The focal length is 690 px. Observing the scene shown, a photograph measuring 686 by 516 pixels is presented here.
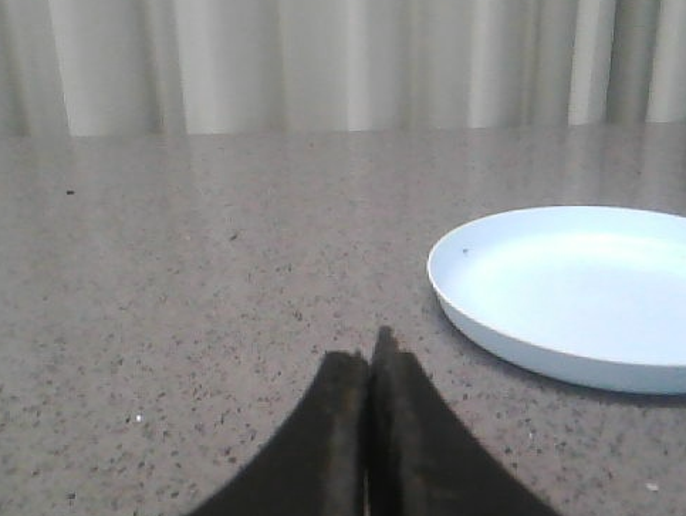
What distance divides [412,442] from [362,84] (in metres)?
0.676

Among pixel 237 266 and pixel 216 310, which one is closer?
pixel 216 310

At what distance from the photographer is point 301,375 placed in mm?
303

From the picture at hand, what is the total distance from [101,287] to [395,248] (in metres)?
0.174

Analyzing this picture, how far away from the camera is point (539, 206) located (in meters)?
0.503

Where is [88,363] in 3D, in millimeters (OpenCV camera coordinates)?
(-114, 47, 321)

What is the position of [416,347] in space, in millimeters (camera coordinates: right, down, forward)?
(34, 41, 321)

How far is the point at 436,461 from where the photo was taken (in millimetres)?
82

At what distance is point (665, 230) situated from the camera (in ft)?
1.342

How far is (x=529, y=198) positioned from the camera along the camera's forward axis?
52.2cm

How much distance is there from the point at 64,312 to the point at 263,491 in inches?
12.83

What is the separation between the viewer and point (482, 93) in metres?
0.735

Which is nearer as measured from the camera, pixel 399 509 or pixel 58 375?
pixel 399 509

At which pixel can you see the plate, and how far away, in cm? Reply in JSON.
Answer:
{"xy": [628, 297], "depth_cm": 36.1}

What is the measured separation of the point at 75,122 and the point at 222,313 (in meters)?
0.482

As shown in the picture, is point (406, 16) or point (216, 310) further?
point (406, 16)

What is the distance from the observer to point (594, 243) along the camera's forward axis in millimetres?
422

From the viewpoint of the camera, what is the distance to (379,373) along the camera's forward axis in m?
0.116
